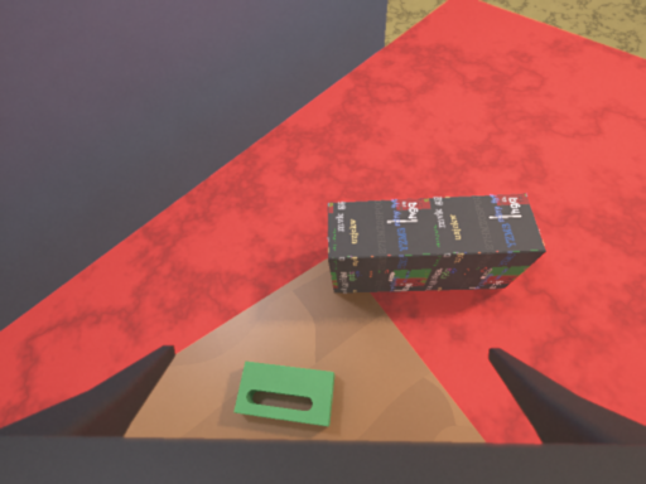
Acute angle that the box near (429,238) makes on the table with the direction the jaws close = 0 degrees
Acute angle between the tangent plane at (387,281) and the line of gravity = 0 degrees
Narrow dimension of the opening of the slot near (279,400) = 1 centimetre
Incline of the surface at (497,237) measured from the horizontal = 0 degrees
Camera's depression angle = 61 degrees
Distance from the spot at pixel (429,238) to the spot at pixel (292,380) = 15 centimetres
